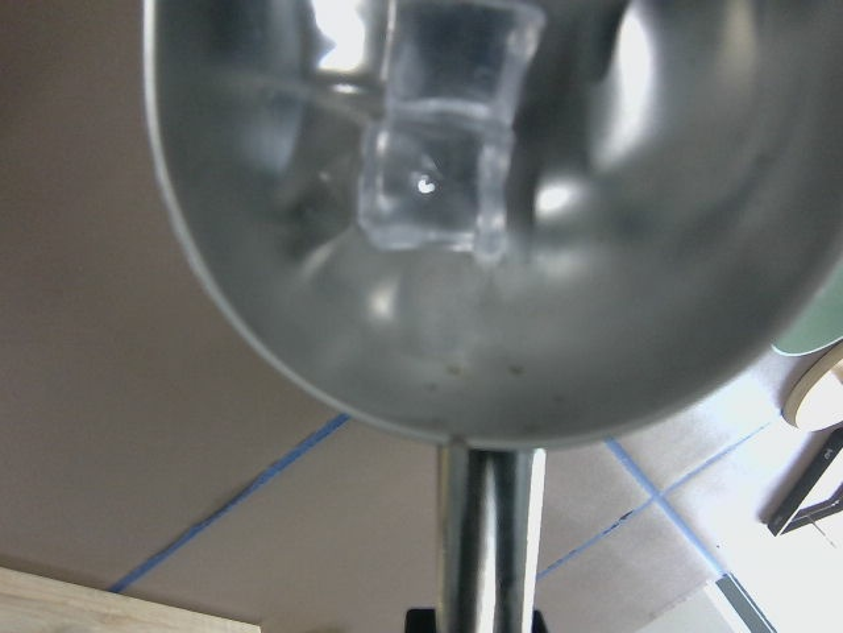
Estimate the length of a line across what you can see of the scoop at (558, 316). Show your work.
True size: about 12.0 cm
Edge pixels: (228, 316), (790, 316)
Apparent size = 790 - 228 = 562 px
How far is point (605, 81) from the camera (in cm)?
16.5
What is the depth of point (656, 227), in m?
0.16
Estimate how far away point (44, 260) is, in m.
0.27
